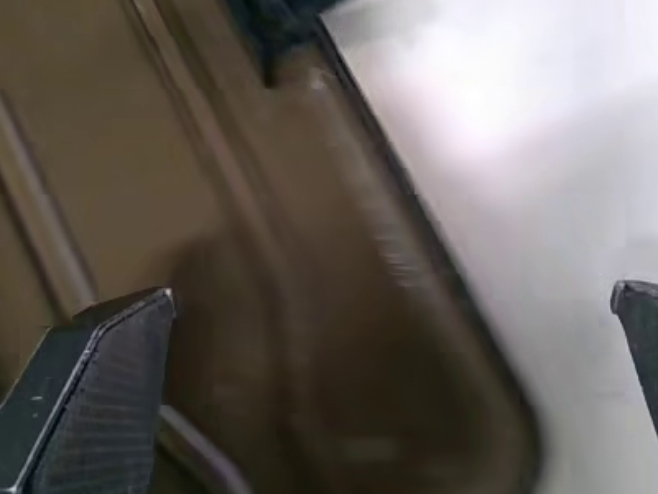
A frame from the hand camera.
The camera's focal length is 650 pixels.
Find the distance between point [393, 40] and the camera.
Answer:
12.3 cm
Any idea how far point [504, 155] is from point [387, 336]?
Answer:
4.1 cm
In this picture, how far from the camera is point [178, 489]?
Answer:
9.8 cm
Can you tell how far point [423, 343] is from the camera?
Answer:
10.3 cm
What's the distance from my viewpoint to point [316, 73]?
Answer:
11.4 cm
